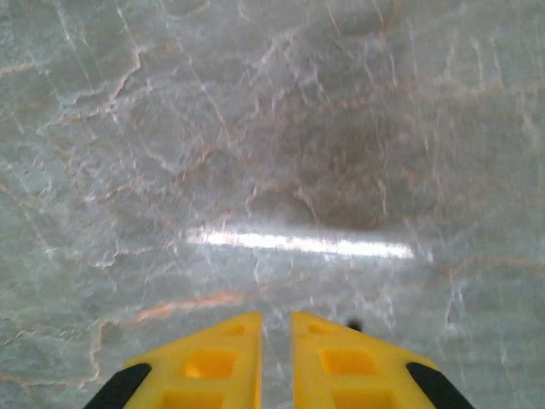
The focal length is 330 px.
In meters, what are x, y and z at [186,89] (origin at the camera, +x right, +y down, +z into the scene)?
(-0.030, -0.037, 0.109)

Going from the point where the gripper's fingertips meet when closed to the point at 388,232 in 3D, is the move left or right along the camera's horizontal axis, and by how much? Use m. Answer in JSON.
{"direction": "right", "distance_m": 0.038}

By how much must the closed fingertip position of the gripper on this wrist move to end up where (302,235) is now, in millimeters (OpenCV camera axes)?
(9, -23, 27)

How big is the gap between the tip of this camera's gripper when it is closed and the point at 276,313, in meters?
0.044

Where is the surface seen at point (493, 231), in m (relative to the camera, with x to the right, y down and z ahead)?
(0.070, 0.010, 0.106)

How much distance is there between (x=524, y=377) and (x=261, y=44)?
0.151 m

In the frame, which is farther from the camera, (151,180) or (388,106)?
(151,180)

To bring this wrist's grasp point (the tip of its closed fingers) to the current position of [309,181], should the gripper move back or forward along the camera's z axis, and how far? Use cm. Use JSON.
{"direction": "forward", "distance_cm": 1.9}

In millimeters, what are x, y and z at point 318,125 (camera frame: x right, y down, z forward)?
(14, -24, 105)

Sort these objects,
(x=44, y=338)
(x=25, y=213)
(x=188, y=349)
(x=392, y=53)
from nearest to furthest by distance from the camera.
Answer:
(x=188, y=349)
(x=392, y=53)
(x=25, y=213)
(x=44, y=338)

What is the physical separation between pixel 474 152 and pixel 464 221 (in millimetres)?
23

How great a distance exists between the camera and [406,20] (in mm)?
90

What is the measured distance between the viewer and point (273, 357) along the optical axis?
0.478 feet

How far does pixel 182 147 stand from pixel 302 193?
0.148 ft

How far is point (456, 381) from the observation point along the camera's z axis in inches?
5.15

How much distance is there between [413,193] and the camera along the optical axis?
107 millimetres

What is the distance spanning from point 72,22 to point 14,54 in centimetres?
2.8

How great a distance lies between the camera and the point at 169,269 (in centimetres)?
13.9

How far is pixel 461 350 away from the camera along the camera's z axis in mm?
125

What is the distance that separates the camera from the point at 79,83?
0.116 m

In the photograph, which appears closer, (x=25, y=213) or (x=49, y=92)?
(x=49, y=92)

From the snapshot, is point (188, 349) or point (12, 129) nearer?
point (188, 349)

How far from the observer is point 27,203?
14.1cm

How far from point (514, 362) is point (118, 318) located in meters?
0.167

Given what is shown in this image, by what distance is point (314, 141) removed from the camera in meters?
0.107

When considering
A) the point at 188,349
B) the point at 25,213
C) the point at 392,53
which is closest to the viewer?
the point at 188,349
